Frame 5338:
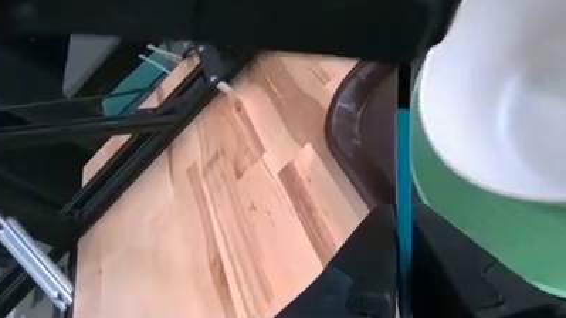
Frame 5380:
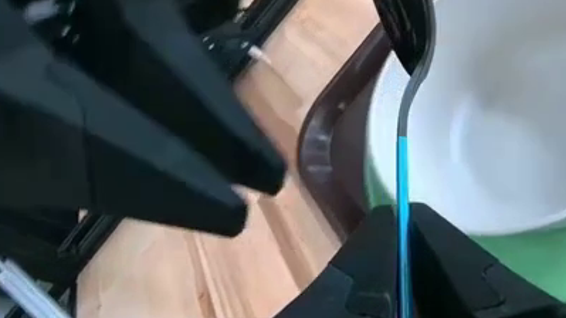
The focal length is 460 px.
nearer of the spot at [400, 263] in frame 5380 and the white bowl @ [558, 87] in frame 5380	the spot at [400, 263] in frame 5380
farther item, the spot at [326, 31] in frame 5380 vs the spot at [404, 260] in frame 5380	the spot at [326, 31] in frame 5380
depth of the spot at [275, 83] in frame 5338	54.2 centimetres
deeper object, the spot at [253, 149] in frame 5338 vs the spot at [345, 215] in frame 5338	the spot at [253, 149] in frame 5338
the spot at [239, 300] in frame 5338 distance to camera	40.1 centimetres
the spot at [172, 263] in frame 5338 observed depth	50.2 centimetres
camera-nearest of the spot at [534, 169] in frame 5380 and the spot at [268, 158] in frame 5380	the spot at [268, 158] in frame 5380
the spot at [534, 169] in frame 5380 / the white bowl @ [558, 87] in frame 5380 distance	5.5 centimetres
